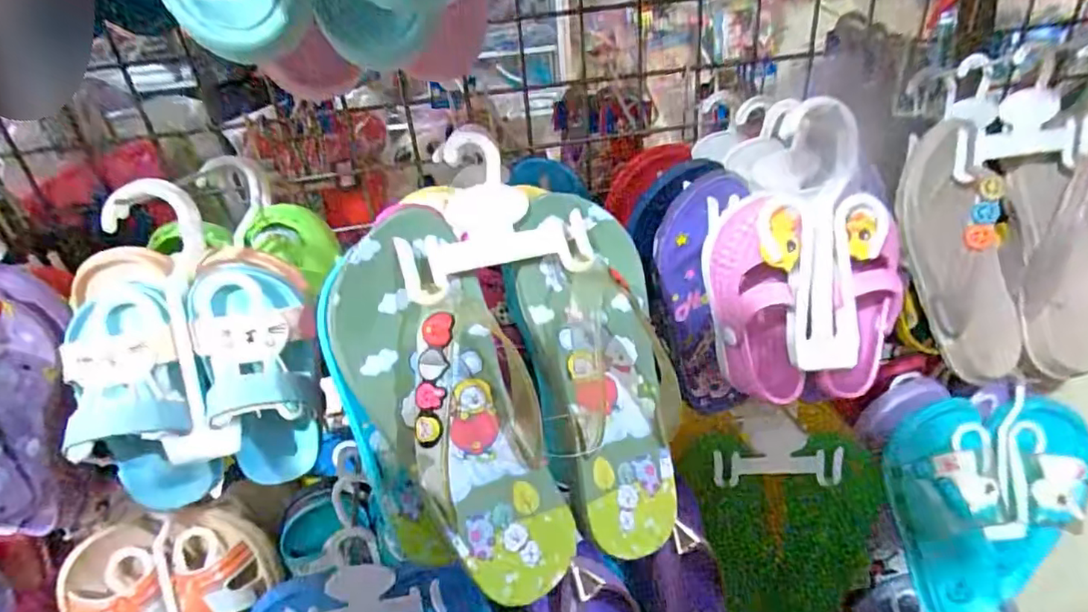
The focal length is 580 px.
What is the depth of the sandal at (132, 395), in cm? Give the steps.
Edges: (93, 257), (162, 511)
Real span ≈ 15.2 cm
Span in the image = sqrt((162 - 93)^2 + (511 - 257)^2) = 263 px
Depth = focal length * real span / span in the image = 580 * 15.2 / 263 = 33.5 cm
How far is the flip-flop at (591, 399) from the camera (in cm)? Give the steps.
Edges: (554, 193), (647, 556)
Real span ≈ 22.1 cm
Span in the image = sqrt((647 - 554)^2 + (556 - 193)^2) = 375 px
Depth = focal length * real span / span in the image = 580 * 22.1 / 375 = 34.2 cm
